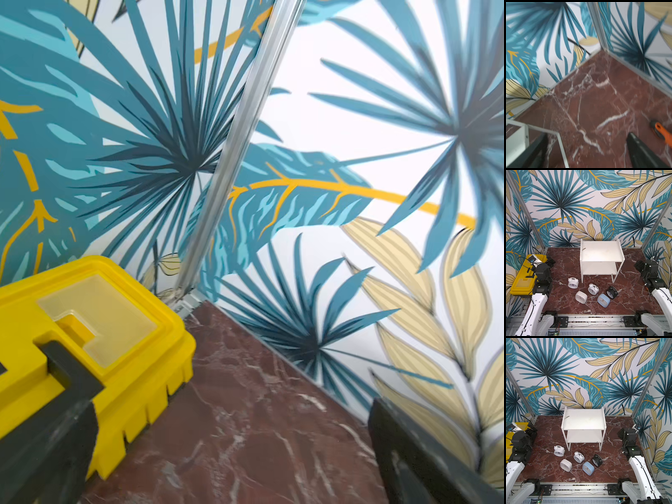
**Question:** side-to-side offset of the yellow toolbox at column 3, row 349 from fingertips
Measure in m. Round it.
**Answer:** Roughly 0.17 m to the left for the yellow toolbox at column 3, row 349.

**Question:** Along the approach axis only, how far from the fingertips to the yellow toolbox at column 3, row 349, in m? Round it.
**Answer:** Something like 0.10 m.

